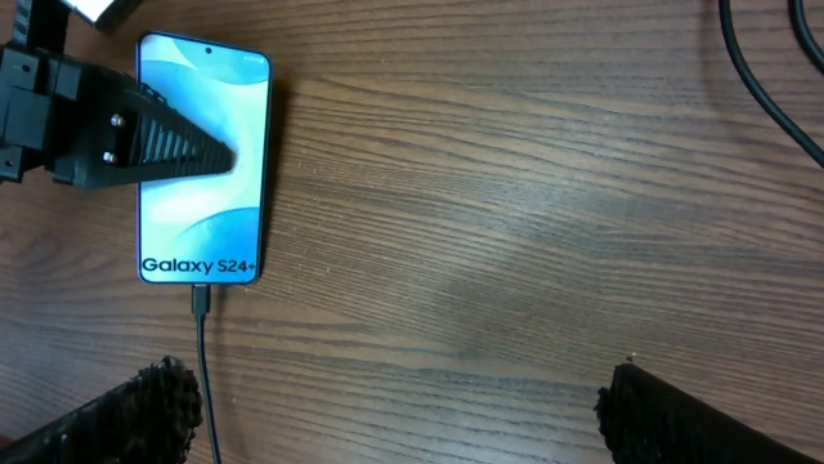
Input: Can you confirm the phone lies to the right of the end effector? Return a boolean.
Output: False
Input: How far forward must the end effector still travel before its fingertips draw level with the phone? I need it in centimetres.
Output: Roughly 18 cm
